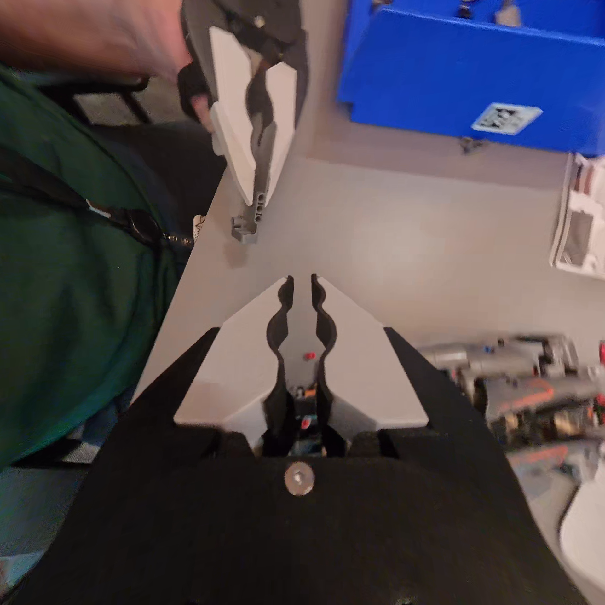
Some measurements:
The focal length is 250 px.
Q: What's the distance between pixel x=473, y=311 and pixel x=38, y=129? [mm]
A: approximately 403 mm
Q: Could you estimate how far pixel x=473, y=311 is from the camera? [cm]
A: approximately 24.5 cm
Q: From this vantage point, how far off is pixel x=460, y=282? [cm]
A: approximately 24.8 cm
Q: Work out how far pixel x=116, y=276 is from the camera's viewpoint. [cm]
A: approximately 22.8 cm
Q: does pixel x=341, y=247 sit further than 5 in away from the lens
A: yes
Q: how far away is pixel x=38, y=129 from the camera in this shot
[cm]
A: approximately 20.0 cm
